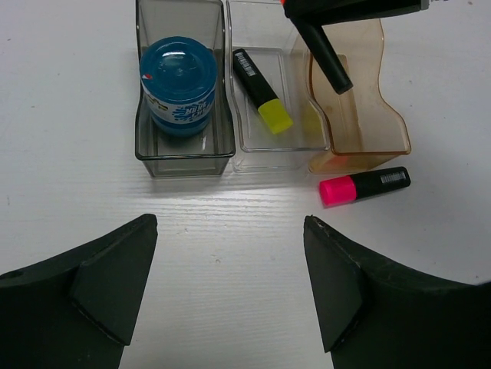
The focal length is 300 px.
Looking at the image, how far left or right of the fingertips is the pink-capped highlighter located at (343, 190)? Roughly is fine.
Right by 111 millimetres

How far left or right should I steer the arm to line up with the yellow-capped highlighter located at (261, 94)? Roughly is fine.
Right by 28 millimetres

The yellow-capped highlighter located at (261, 94) is how far from the camera? Roughly is fine.
320 millimetres

